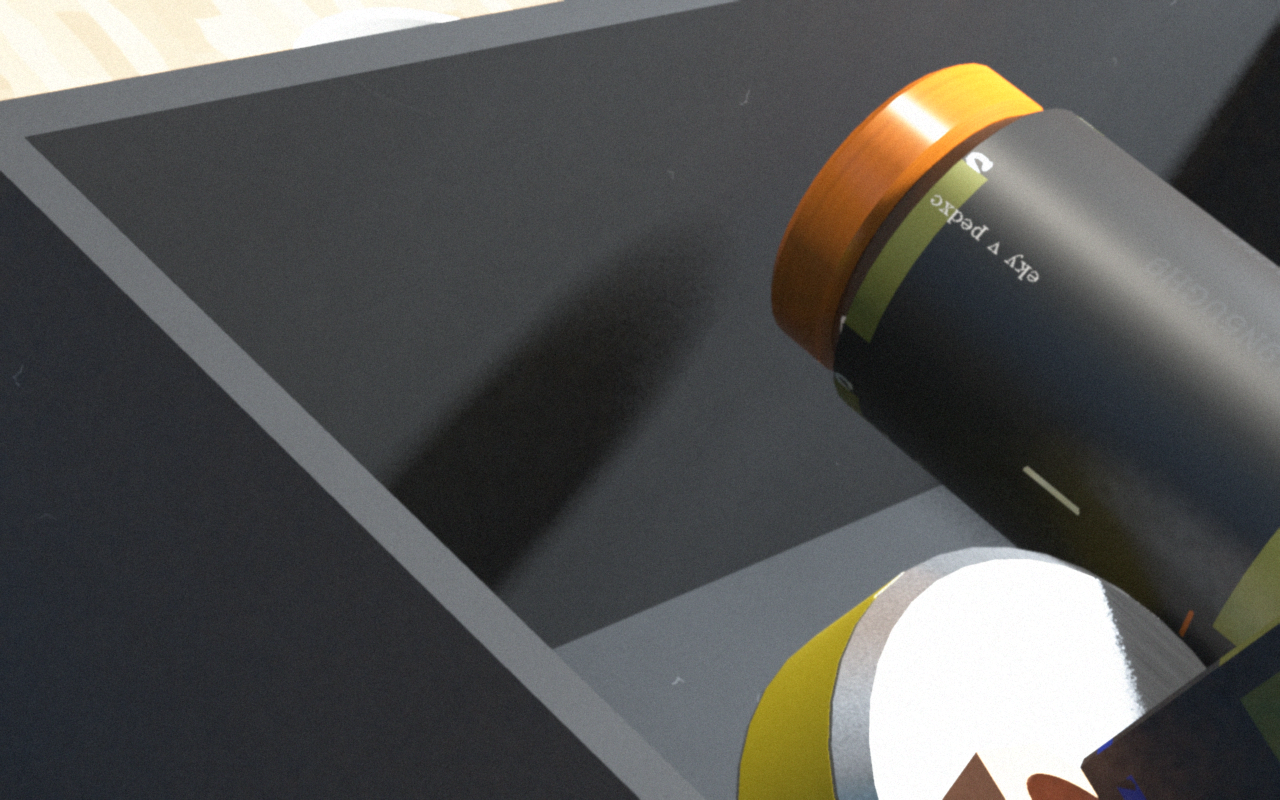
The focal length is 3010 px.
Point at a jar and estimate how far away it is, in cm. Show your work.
Position in the image: (1053, 343)
Opposite edges: (966, 504), (1192, 202)
Size in the image = √((1192 − 966)² + (504 − 202)²) = 377 px
True size ≈ 6.4 cm
Distance = focal length × true size ÷ size in the image = 3010 × 6.4 ÷ 377 = 51.1 cm
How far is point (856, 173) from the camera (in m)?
0.512
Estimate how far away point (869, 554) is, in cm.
69.1
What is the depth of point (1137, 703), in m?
0.468
